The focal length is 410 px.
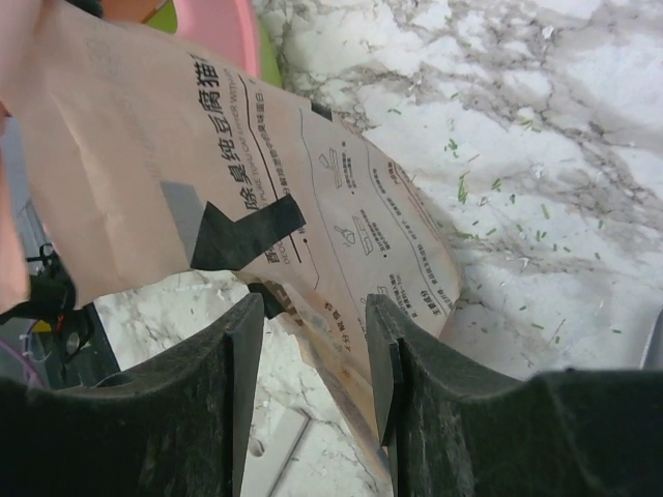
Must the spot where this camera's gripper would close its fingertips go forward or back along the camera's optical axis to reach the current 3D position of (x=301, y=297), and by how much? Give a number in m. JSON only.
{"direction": "forward", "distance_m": 0.028}

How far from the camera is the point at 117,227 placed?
12.5 cm

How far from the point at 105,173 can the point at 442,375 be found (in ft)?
0.38

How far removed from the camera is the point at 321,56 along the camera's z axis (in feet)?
1.51

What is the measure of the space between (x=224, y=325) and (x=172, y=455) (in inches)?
1.92

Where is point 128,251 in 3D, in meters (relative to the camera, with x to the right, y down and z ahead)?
(-0.063, 0.000, 0.125)

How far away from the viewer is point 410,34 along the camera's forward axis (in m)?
0.40

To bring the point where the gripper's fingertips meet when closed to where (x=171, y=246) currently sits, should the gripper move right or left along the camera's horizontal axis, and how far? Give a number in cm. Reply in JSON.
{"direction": "left", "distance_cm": 4.8}

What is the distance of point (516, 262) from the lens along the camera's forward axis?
30.0 cm

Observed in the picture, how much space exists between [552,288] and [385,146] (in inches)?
7.53

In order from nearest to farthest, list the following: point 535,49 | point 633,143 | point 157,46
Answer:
point 157,46, point 633,143, point 535,49

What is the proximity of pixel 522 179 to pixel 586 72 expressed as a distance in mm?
94

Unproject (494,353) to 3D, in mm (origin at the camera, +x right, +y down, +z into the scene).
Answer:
(116, 74, 292)

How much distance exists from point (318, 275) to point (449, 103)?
0.25 meters

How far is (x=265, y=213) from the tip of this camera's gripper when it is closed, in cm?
5.5

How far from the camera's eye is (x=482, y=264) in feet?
1.02

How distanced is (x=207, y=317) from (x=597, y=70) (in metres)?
0.42

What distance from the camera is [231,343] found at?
3.81 inches

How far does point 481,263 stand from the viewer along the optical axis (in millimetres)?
313

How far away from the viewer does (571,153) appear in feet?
0.98

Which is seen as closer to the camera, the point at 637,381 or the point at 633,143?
the point at 637,381

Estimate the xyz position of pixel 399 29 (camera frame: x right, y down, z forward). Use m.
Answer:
(0.067, -0.224, 0.411)

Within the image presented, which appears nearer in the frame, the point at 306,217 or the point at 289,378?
the point at 306,217

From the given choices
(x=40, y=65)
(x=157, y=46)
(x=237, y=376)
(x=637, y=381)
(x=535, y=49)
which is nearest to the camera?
(x=637, y=381)

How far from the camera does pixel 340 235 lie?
0.709ft

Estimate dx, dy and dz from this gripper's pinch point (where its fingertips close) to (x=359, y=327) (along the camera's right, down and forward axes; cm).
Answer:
(1.9, 1.8, 4.1)

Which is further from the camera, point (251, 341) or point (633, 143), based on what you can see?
point (633, 143)
